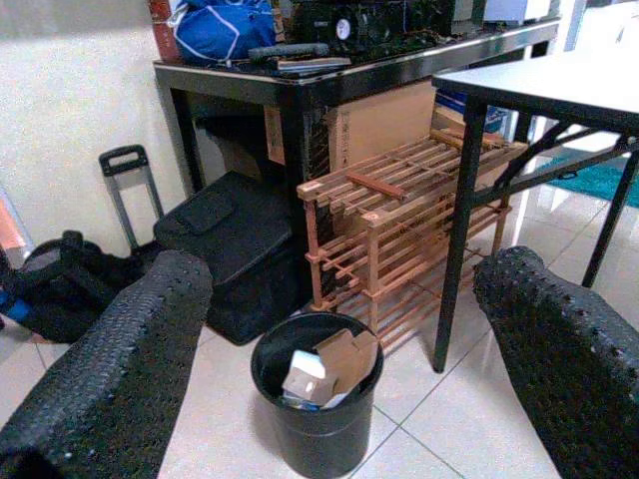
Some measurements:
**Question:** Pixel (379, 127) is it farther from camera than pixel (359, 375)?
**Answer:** yes

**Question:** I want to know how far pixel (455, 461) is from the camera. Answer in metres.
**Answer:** 0.783

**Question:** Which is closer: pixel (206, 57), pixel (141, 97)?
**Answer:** pixel (206, 57)

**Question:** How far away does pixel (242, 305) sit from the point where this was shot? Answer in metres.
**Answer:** 1.011

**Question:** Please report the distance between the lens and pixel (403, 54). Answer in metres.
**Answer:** 0.977

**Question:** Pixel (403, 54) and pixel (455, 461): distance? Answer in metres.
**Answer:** 0.899

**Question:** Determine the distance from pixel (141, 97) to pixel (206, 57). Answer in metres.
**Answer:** 0.335

